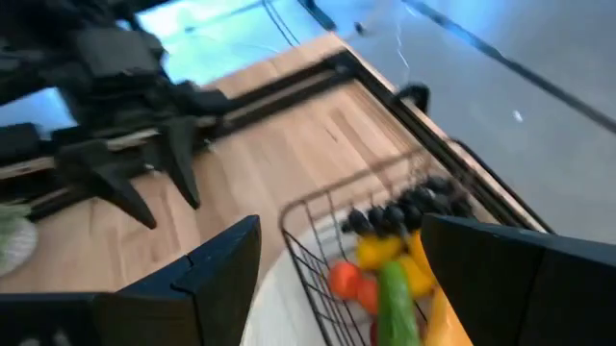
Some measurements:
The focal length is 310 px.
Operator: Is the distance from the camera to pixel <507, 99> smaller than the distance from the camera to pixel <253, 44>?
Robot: Yes
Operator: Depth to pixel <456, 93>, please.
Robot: 1.72 m
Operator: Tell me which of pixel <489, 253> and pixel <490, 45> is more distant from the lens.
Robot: Pixel <490, 45>
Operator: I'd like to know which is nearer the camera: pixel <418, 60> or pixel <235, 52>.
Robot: Pixel <418, 60>
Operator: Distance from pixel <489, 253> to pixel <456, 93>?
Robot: 1.87 m
